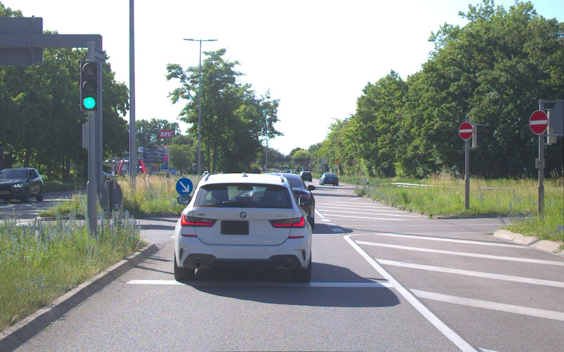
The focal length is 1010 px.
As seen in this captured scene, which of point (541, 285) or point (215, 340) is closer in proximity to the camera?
point (215, 340)

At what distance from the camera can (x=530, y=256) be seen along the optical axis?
60.5 feet

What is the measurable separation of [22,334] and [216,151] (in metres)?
68.4

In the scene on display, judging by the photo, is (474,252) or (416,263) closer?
(416,263)

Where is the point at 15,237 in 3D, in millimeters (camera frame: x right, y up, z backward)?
(-4041, -986, -15361)

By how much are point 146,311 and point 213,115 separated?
65.9m

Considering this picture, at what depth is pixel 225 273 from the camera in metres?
12.8

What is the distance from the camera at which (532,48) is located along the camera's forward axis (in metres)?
75.9

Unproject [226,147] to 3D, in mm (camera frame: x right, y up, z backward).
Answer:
(-4073, 1925, -76612)

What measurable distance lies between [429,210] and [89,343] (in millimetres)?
29384

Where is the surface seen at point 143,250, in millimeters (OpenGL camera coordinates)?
(-2293, -1303, -16853)

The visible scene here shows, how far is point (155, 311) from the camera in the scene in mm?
10623

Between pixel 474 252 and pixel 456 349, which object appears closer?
pixel 456 349

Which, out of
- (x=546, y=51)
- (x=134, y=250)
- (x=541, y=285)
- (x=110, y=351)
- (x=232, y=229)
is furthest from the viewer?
(x=546, y=51)

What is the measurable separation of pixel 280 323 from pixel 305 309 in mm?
1105

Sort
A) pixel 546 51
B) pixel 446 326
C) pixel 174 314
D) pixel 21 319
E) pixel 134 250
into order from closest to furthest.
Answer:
pixel 21 319 → pixel 446 326 → pixel 174 314 → pixel 134 250 → pixel 546 51

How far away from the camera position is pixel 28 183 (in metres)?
48.6

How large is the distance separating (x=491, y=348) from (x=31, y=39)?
88.6 ft

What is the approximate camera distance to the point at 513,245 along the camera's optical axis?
2106 cm

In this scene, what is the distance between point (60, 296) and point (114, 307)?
2.07 ft

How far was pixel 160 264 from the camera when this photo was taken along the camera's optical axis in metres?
15.9

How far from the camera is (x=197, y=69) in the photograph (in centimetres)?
7742

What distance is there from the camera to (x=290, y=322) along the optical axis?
993 cm
